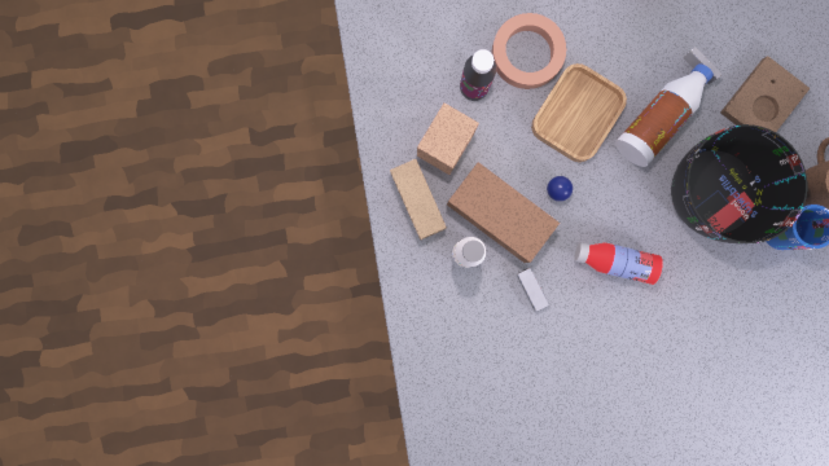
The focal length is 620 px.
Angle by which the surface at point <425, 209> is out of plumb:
90 degrees
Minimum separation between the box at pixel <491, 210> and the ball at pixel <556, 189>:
3 centimeters
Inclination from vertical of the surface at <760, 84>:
90 degrees
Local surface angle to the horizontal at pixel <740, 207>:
0 degrees
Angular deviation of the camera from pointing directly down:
3 degrees
